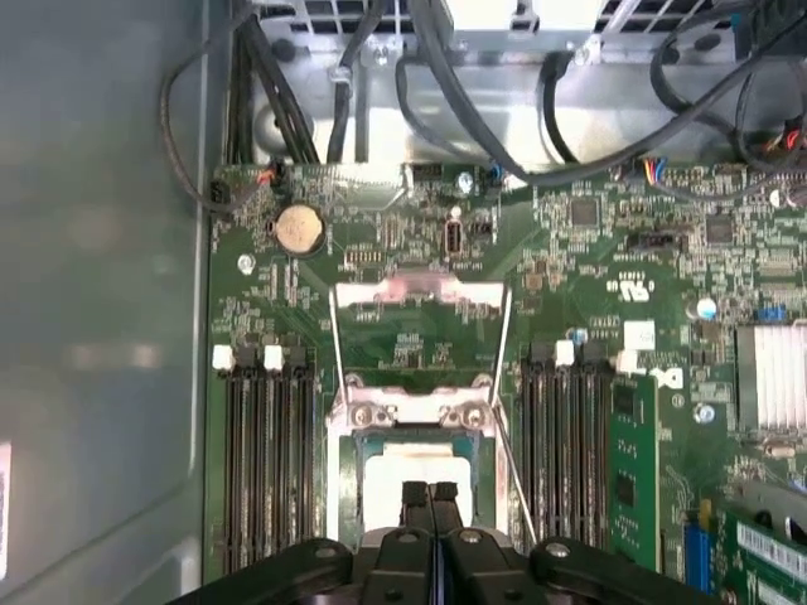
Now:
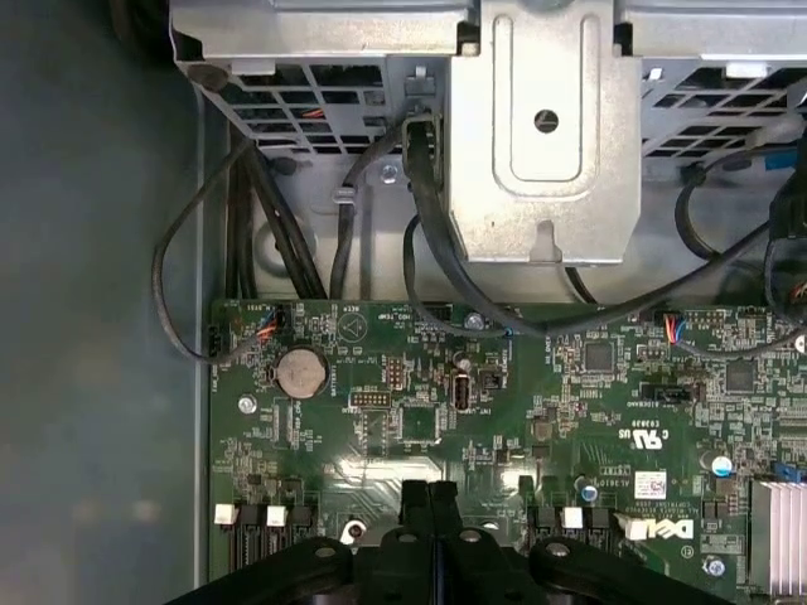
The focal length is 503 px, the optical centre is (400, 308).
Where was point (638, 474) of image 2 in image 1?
[627, 324]
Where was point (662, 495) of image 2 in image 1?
[651, 346]
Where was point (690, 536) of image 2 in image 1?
[680, 385]
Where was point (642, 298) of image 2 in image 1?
[623, 150]
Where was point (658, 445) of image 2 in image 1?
[645, 296]
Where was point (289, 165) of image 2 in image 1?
[288, 50]
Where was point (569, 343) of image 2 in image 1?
[555, 200]
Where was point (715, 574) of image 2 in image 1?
[706, 419]
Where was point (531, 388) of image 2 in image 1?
[520, 242]
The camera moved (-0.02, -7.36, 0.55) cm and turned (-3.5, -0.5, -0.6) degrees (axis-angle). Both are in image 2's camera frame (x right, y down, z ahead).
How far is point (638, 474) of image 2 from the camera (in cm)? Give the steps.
In image 1: (627, 324)
Lens distortion: small
Corrected for the turn = (627, 324) rotated by (3.5, 0.5, 0.6) degrees = (632, 296)
Disparity in y = 296 − 474 = -178 px
Pixels from centre = 296 − 308 = -12 px
Depth = (focal length × move down − pixels from centre × move ahead) / disparity = (503 × (-7.36) − (-12) × 0.55) / (-178) = (-3702.08 − (-6.6)) / (-178) = -3695.48 / (-178) = 20.8 cm
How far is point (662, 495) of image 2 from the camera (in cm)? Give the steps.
In image 1: (651, 346)
Lens distortion: small
Corrected for the turn = (651, 346) rotated by (3.5, 0.5, 0.6) degrees = (656, 318)
Disparity in y = 318 − 495 = -177 px
Pixels from centre = 318 − 308 = 10 px
Depth = (focal length × move down − pixels from centre × move ahead) / disparity = (503 × (-7.36) − 10 × 0.55) / (-177) = (-3702.08 − 5.5) / (-177) = -3707.58 / (-177) = 20.9 cm
